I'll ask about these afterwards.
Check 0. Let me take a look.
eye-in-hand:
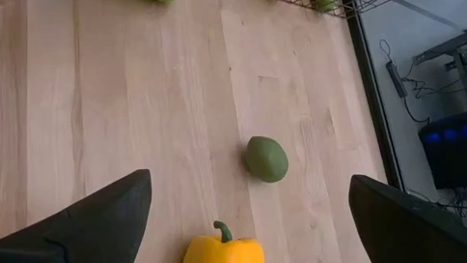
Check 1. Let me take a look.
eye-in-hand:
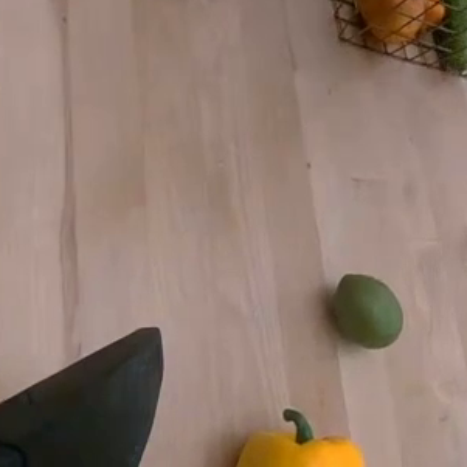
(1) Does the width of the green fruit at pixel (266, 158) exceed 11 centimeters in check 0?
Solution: No.
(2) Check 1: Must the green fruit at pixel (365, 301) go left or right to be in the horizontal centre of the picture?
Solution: Left.
